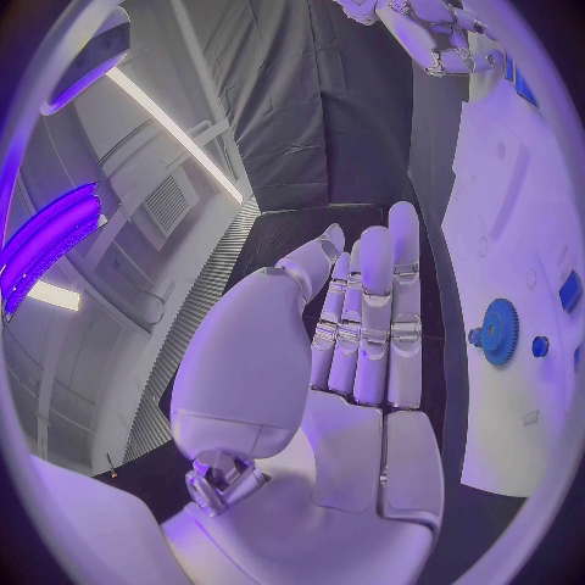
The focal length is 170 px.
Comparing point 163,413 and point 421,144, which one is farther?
point 163,413

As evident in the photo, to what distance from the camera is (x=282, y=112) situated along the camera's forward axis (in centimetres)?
90.2

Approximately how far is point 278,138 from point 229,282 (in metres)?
0.99

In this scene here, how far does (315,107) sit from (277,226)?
0.85 metres

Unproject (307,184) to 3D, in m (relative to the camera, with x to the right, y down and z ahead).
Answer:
(0.105, -0.736, 1.282)

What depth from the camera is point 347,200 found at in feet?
4.31

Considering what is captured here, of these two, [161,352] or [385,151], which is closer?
[385,151]

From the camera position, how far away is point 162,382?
105.9 cm

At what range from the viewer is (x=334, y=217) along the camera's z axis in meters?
1.30

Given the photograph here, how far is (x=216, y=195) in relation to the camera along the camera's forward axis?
6.167ft

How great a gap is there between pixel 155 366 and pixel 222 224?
147.1 centimetres

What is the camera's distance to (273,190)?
4.549ft

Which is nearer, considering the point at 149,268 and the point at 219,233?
the point at 149,268

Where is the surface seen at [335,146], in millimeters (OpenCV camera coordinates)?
(299, -870, 1023)

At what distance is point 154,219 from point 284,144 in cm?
140.5

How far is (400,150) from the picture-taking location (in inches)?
34.81

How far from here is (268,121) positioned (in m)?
0.96

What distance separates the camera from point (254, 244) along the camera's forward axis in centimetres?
143.7

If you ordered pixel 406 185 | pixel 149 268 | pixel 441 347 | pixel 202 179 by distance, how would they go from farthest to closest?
pixel 202 179, pixel 149 268, pixel 406 185, pixel 441 347

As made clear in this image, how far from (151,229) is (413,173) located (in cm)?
209.5

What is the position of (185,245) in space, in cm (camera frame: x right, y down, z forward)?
(-124.8, -44.0, 162.1)

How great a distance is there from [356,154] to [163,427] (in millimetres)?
2096

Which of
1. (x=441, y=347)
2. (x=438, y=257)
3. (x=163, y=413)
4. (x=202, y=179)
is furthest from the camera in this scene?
(x=202, y=179)
